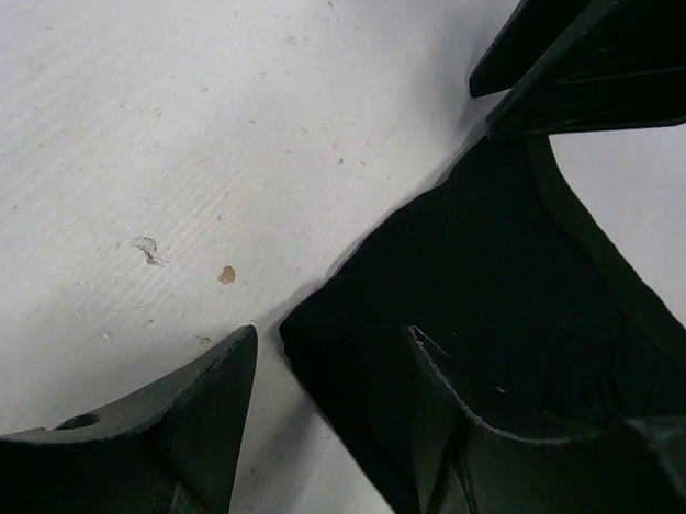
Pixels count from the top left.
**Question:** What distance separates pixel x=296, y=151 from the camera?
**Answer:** 17.6 cm.

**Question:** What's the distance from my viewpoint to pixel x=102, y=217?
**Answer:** 13.7 cm.

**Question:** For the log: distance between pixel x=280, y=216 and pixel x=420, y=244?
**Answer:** 6.7 cm.

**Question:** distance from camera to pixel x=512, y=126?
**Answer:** 19.4 cm.

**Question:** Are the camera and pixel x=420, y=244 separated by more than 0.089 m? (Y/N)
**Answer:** Y.

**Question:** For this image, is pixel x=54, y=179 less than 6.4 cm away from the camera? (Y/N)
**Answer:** N.

